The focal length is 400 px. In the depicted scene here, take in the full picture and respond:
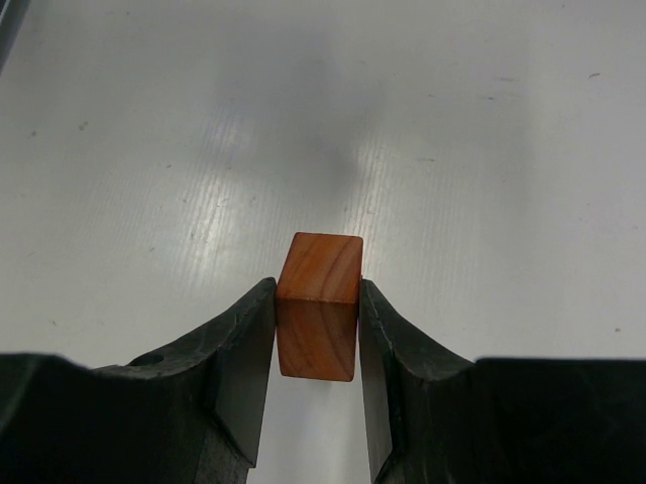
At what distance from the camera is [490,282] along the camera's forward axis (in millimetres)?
323

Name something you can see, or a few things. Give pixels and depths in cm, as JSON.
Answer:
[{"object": "reddish-brown block", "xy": [318, 318], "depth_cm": 13.9}]

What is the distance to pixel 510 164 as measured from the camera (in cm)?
34.8

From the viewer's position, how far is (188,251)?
31.6cm

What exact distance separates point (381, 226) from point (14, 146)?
314 mm

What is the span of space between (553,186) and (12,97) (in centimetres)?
47.7

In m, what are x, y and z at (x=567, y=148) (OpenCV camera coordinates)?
(0.214, -0.082, 0.355)

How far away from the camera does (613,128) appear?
36.2 centimetres

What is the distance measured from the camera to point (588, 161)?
35.3 centimetres

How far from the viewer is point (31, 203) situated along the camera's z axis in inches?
12.53

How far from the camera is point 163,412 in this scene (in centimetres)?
5.2

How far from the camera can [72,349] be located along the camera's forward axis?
294 millimetres

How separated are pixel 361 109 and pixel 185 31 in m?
0.18

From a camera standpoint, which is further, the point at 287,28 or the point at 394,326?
the point at 287,28

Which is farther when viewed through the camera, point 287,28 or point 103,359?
point 287,28

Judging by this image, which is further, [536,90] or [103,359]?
[536,90]

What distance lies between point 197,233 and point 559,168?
318mm

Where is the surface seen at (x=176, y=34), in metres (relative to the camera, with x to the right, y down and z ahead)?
(-0.143, -0.189, 0.361)
